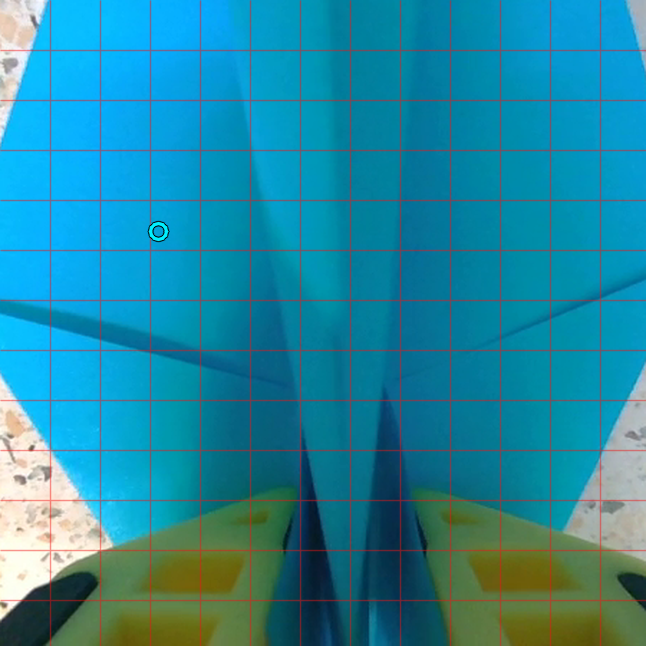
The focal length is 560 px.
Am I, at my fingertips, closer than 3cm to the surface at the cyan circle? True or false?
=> false
